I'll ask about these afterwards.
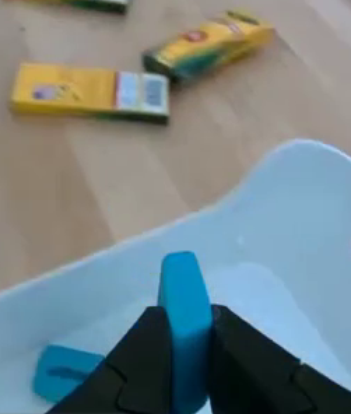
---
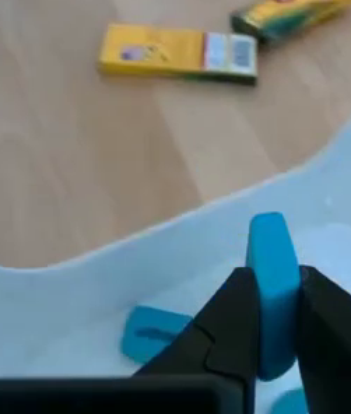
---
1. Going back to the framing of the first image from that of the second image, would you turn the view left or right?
right
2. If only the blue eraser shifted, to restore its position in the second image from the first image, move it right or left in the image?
right
